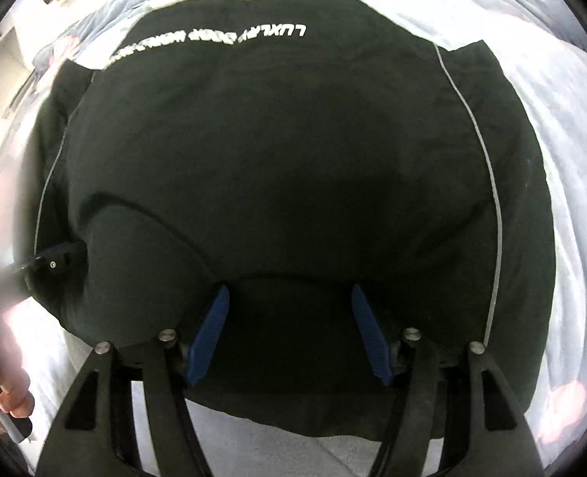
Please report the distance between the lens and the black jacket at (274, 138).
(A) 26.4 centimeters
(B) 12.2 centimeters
(B) 12.2 centimeters
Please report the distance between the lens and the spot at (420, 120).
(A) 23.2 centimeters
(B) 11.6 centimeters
(B) 11.6 centimeters
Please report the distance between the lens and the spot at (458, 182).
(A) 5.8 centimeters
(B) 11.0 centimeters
(B) 11.0 centimeters
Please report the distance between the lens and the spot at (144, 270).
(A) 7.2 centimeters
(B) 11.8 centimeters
(B) 11.8 centimeters
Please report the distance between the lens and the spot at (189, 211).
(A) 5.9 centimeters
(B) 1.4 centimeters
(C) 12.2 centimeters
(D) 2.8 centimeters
(C) 12.2 centimeters
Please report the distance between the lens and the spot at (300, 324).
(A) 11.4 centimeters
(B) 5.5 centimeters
(A) 11.4 centimeters
